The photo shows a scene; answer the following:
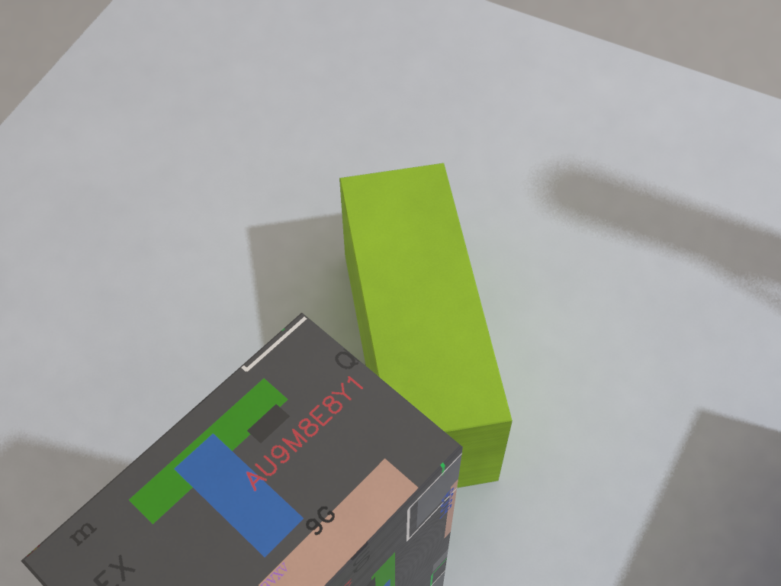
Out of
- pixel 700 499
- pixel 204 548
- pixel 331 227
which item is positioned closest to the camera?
pixel 204 548

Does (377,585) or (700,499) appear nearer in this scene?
(377,585)

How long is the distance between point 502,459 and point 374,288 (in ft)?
0.287

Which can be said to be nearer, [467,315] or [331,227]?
[467,315]

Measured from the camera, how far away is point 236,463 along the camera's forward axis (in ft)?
0.894

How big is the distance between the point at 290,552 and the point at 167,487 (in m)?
0.037

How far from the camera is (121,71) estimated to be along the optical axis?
569 mm

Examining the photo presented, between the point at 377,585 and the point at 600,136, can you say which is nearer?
the point at 377,585

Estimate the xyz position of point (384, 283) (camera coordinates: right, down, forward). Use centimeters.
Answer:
(-0.2, -0.4, 42.2)

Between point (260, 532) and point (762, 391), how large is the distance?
286mm

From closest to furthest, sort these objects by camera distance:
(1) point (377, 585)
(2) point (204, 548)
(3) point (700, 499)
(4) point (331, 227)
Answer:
(2) point (204, 548)
(1) point (377, 585)
(3) point (700, 499)
(4) point (331, 227)

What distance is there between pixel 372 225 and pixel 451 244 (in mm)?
34

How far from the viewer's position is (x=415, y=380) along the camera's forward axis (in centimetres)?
39.9

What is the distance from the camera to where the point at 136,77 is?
566 millimetres

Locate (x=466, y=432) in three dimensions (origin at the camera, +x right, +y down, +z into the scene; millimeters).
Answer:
(29, 53, 391)

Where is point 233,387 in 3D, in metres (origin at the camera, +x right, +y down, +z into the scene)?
(-0.043, 0.026, 0.284)

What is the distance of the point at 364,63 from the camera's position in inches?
22.49

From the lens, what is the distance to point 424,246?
432mm

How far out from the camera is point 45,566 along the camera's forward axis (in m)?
0.258

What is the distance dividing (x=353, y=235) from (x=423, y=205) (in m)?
0.034

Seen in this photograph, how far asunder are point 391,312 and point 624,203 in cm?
16.7

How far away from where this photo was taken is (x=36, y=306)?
1.606ft

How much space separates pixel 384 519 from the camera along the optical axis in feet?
0.868
